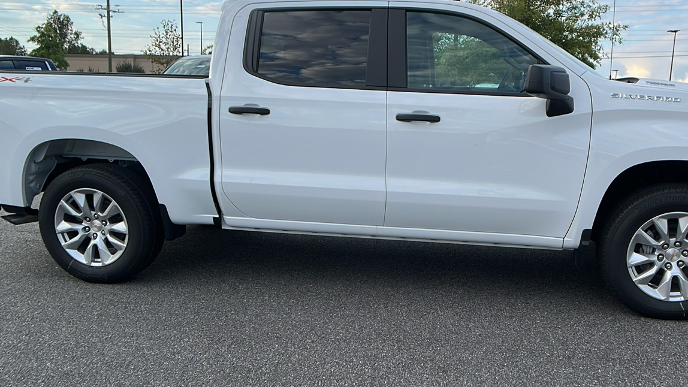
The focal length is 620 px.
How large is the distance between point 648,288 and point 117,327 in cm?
330

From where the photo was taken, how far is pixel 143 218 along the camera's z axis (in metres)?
4.43

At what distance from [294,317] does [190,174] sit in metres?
1.22

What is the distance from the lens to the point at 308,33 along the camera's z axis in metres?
4.28

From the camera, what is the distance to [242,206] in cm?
431

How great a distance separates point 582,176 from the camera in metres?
3.82

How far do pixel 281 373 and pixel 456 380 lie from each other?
886mm

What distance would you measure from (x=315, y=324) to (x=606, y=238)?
1.92m

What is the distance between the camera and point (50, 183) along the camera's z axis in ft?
15.3

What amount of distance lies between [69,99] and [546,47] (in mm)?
3217

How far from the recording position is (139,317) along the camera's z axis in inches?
156

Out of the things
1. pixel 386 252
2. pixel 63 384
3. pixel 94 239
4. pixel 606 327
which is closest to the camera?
pixel 63 384

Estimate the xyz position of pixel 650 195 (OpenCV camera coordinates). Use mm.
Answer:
(1916, 12, 3805)

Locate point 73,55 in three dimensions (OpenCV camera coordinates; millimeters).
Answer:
(-34126, -17424, 80943)

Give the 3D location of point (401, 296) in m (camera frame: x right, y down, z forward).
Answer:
(0.40, 0.72, 4.31)

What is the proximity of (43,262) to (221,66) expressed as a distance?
7.49 ft

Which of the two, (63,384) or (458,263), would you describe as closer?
(63,384)

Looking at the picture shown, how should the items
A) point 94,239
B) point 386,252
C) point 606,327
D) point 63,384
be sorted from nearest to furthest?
point 63,384 < point 606,327 < point 94,239 < point 386,252

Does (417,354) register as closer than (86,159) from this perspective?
Yes

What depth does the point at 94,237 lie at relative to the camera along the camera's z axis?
4.57 metres

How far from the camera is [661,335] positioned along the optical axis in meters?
3.64

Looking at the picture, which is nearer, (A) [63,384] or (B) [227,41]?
(A) [63,384]

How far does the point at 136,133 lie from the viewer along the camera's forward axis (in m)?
4.32
